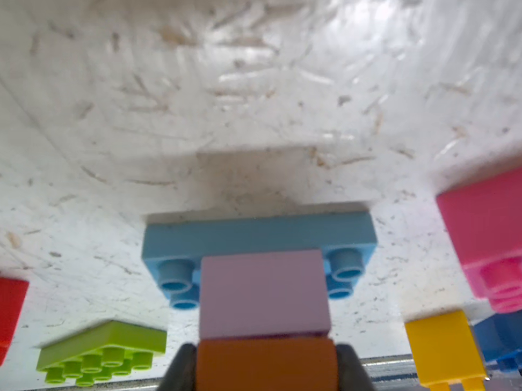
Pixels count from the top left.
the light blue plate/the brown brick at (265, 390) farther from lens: The light blue plate.
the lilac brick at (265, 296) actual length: 30mm.
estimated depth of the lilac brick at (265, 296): 86mm.
